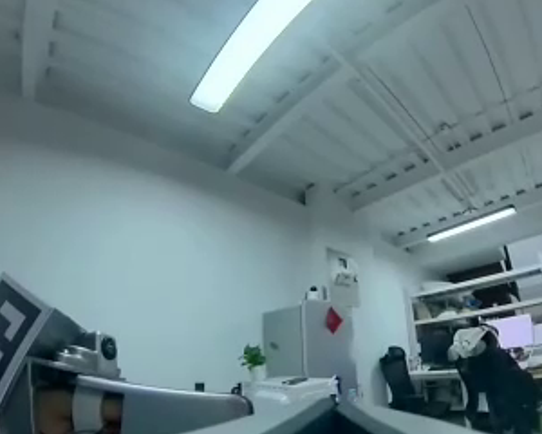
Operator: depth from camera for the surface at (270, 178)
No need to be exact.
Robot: ~2.9 m
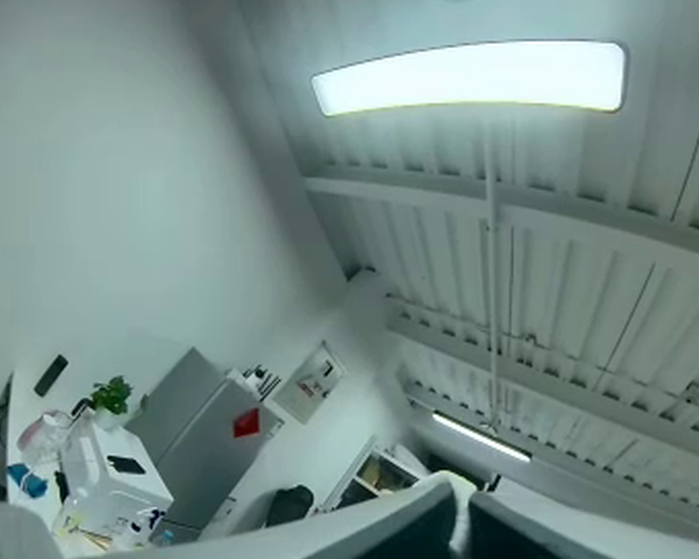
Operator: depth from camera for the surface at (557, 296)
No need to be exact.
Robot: ~1.5 m
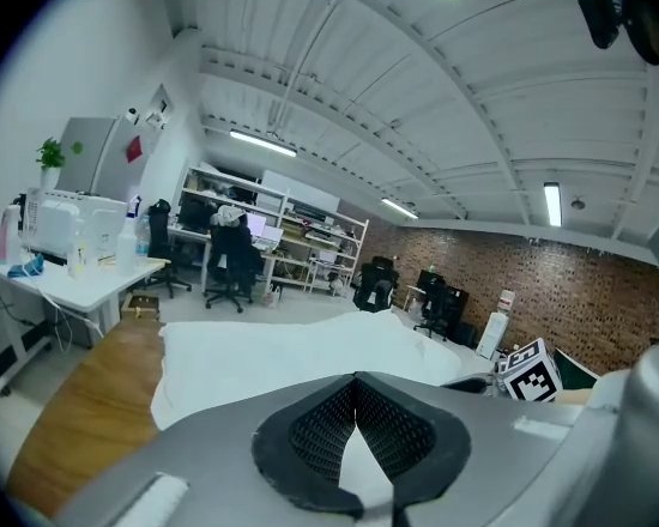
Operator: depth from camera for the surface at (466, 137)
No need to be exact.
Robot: ~1.6 m
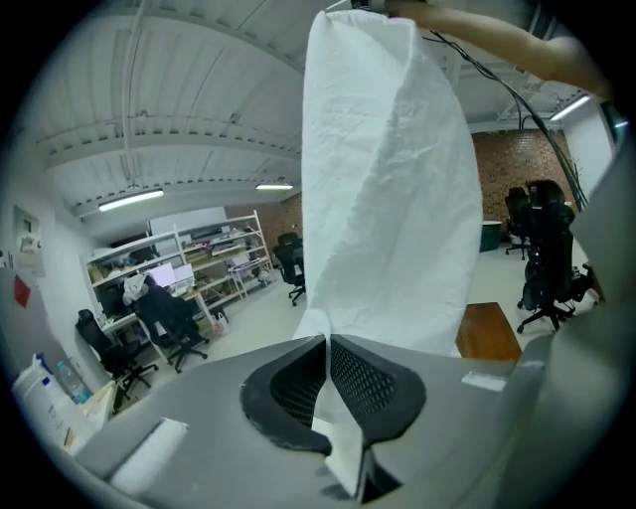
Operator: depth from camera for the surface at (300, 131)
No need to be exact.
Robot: ~2.2 m
